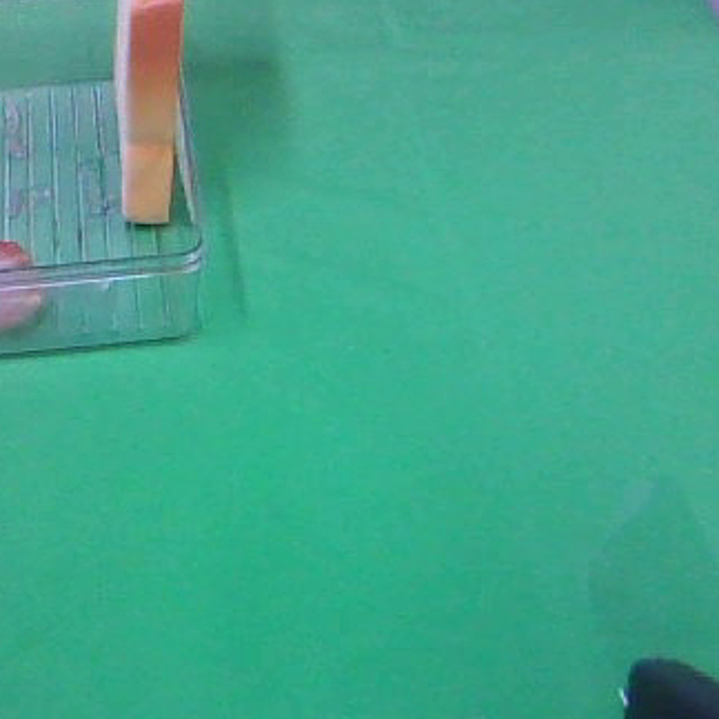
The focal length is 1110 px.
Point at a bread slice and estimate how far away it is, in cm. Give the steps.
Position in the image: (156, 112)
Edges: (118, 97), (176, 99)
Apparent size = √((176 - 118)² + (99 - 97)²) = 58 px
True size ≈ 2.2 cm
Distance from the camera = focal length × true size / apparent size = 1110 × 2.2 / 58 = 42.1 cm
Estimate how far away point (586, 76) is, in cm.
53.3
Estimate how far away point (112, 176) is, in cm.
49.9
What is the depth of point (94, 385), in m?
0.431
